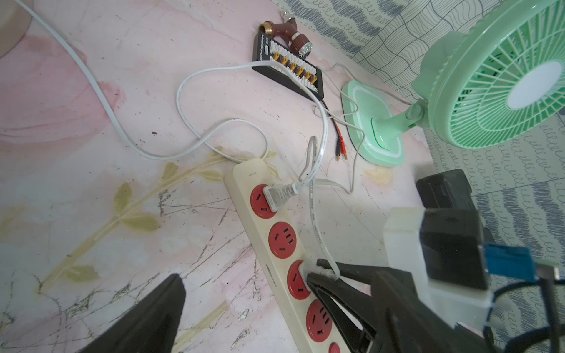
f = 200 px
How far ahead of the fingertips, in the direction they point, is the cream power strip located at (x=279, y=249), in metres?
0.096 metres.
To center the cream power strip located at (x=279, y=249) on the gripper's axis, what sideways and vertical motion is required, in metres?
Right: 0.001 metres, down: 0.081 metres.
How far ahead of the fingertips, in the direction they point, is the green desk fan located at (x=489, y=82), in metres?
0.219 metres.
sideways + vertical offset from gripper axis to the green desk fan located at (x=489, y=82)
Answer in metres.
Right: 0.278 metres, up: 0.068 metres.
